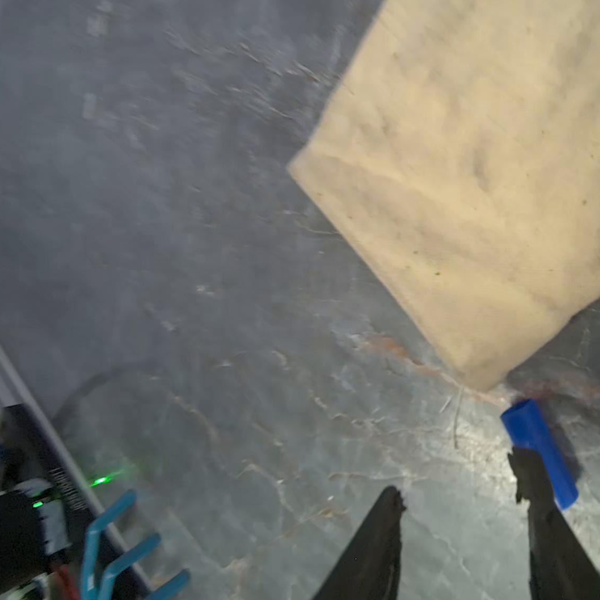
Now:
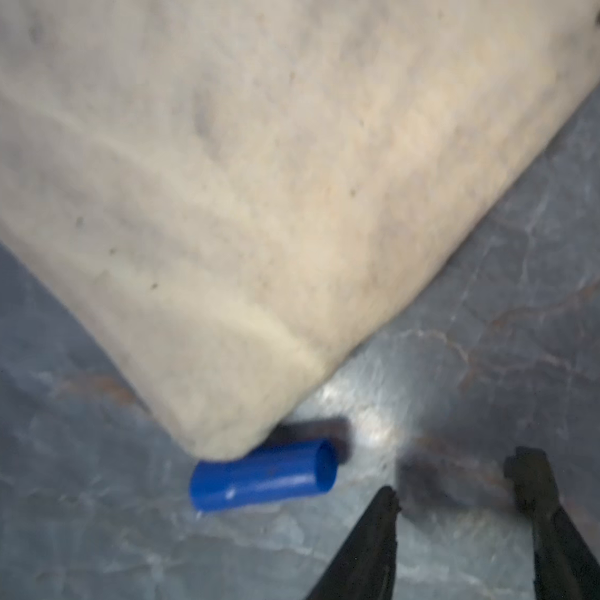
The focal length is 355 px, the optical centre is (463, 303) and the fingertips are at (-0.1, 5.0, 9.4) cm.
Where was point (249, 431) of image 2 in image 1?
[501, 369]
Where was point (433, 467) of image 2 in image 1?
out of view
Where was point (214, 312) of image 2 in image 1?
[477, 289]
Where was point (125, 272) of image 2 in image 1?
[420, 265]
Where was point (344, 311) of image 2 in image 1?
[575, 284]
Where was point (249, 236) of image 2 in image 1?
[504, 238]
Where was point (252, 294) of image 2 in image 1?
[505, 275]
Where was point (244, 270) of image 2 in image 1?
[500, 260]
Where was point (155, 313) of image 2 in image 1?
[437, 290]
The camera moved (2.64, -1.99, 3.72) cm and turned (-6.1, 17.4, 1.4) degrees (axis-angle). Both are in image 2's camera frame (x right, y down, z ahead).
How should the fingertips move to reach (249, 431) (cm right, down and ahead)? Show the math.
In image 1: (501, 369)
Lens distortion: small
Corrected for the turn = (501, 369) rotated by (6.1, -17.4, -1.4) degrees = (393, 331)
Shift in x = 393 − 249 = 144 px
Pixels from centre = 393 − 463 = -70 px
Depth = (focal length × move right − pixels from centre × move ahead) / shift = (355 × 2.64 − (-70) × 3.72) / 144 = (937.2 − (-260.4)) / 144 = 1197.6 / 144 = 8.3 cm
Right of the camera ≈ -5.0 cm
Down from the camera ≈ 2.8 cm
Offset = (right, down, depth) − fingertips = (-5.0, 2.8, 8.3) − (-0.1, 5.0, 9.4) = (-4.9, -2.2, -1.1) cm
Is that point where the fingertips would close? no
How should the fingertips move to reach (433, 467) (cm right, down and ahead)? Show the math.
In image 1: out of view, so can't triangulate
Depth ≈ 9.8 cm
Right of the camera ≈ -0.8 cm
Down from the camera ≈ 4.2 cm
Offset = (right, down, depth) − fingertips = (-0.8, 4.2, 9.8) − (-0.1, 5.0, 9.4) = (-0.7, -0.8, 0.4) cm
Is that point where the fingertips would close? maybe
